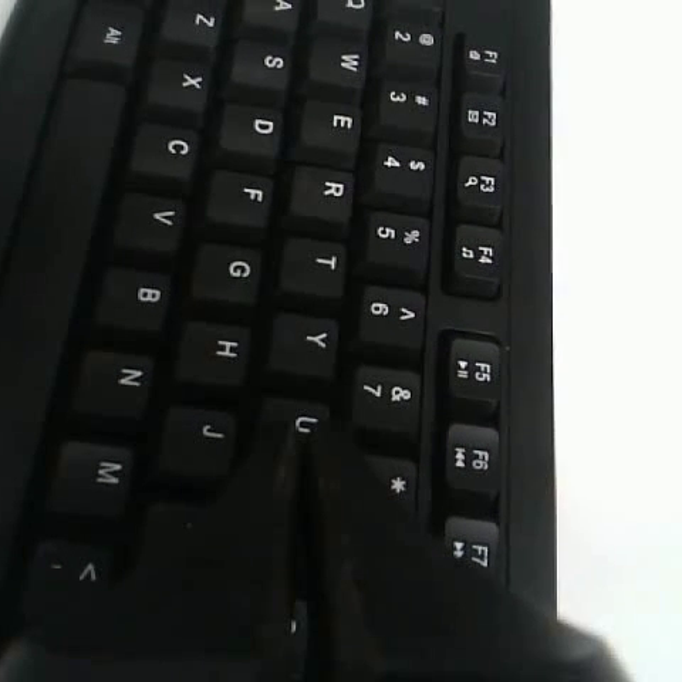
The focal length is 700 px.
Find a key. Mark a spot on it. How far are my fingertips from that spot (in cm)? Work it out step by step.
Where the fingertips would meet: pixel (303, 508), depth ≈ 12.0 cm
Key: pixel (164, 155), depth ≈ 16.3 cm
Forward = object depth − fingertip depth = 16.3 − 12.0 = 4.3 cm
Right of the fingertips ≈ -3.2 cm
Down from the fingertips ≈ -7.0 cm
Straight-line distance = √(forward² + right² + down²) = √(4.3² + (-3.2)² + (-7.0)²) = 8.8 cm
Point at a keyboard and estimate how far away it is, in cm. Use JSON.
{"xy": [225, 219], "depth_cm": 15.9}
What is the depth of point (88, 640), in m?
0.05
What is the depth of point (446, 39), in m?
0.18
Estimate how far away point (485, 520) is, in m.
0.14
